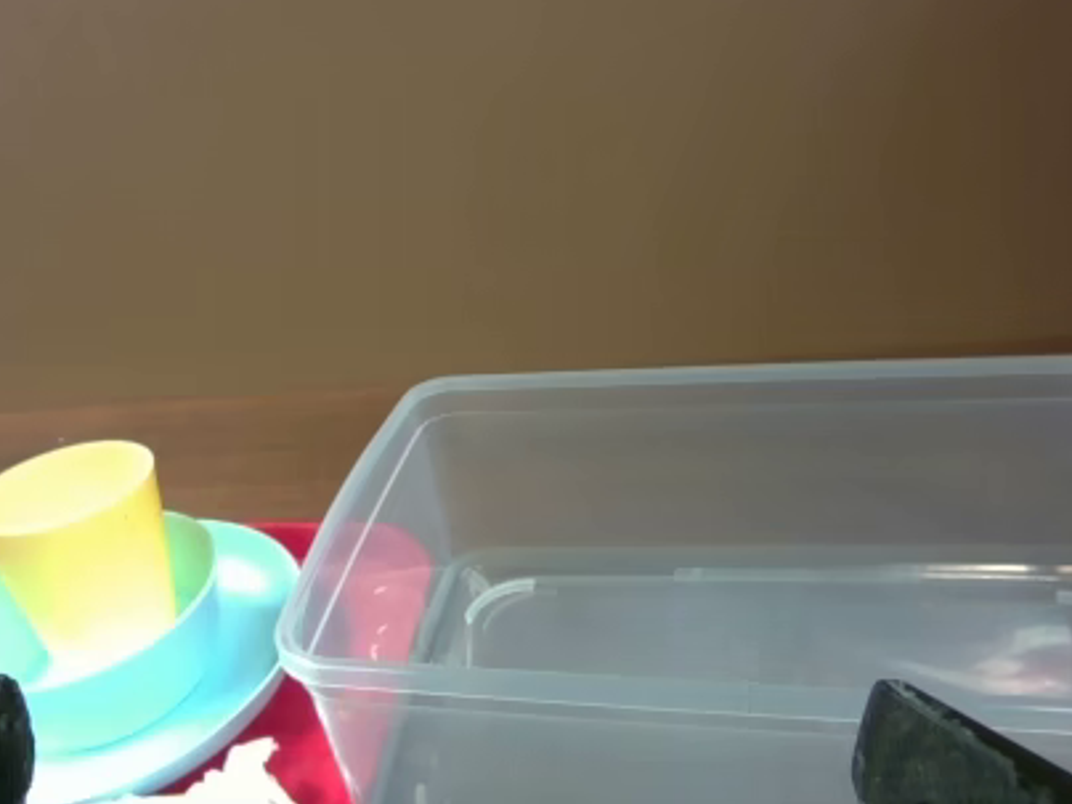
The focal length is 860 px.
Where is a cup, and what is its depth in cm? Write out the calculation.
Location: (65, 516)
Opposite edges: (9, 592), (161, 516)
Apparent span = sqrt((161 - 9)^2 + (592 - 516)^2) = 170 px
Actual span ≈ 6.5 cm
Distance = focal length * actual span / apparent span = 860 * 6.5 / 170 = 32.9 cm
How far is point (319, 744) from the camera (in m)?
0.335
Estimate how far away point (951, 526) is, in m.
0.357
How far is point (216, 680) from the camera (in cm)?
35.5
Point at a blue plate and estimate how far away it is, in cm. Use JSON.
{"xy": [147, 760], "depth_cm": 32.4}
